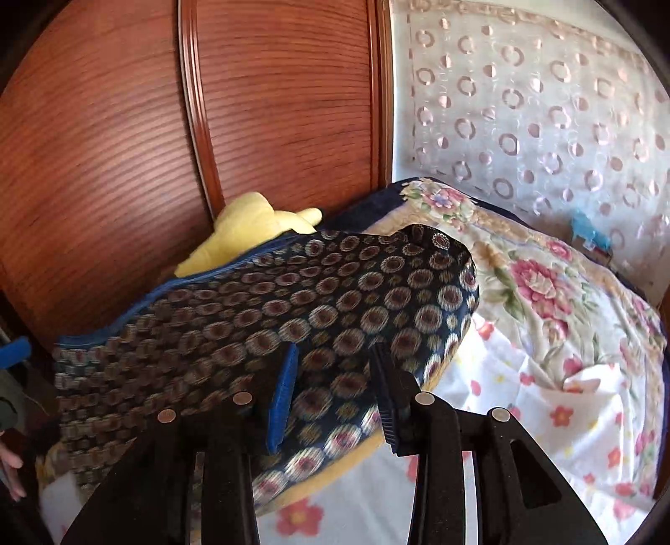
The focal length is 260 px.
Query: the depth at pixel (451, 144) (centimeters)? Tell me briefly.
Result: I'd say 147.1 centimetres.
Query: For pixel (539, 413) and pixel (227, 125), whose distance to the camera is larger? Tell me briefly.
Result: pixel (227, 125)
Query: Can you tell how far pixel (305, 457) is from the camera (centimeters)? Tell me briefly.
Result: Roughly 9.0 centimetres from the viewpoint.
